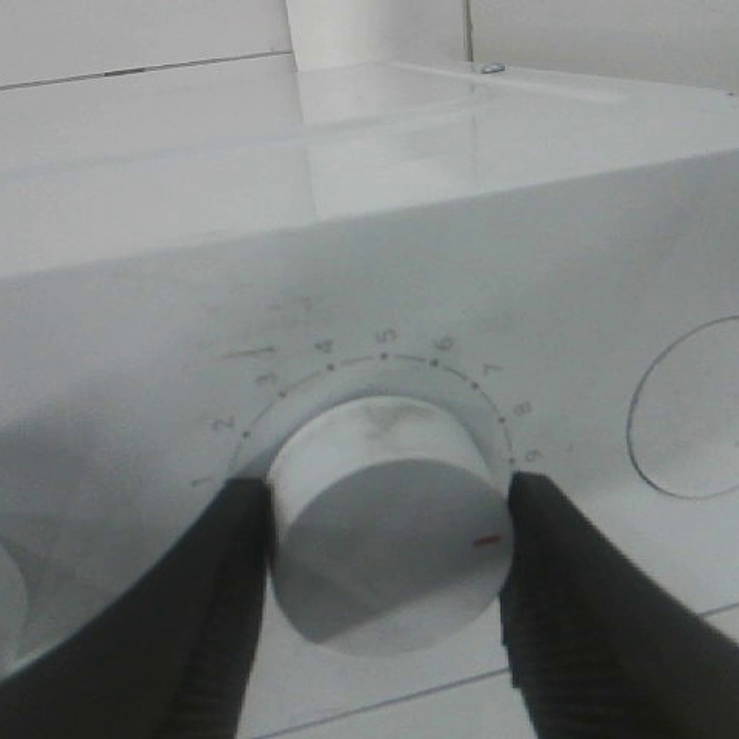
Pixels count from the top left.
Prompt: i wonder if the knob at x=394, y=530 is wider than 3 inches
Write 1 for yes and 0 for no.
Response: 0

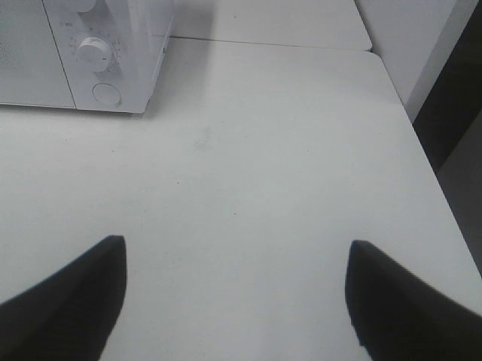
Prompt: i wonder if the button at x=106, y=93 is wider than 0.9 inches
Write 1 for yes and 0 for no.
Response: 1

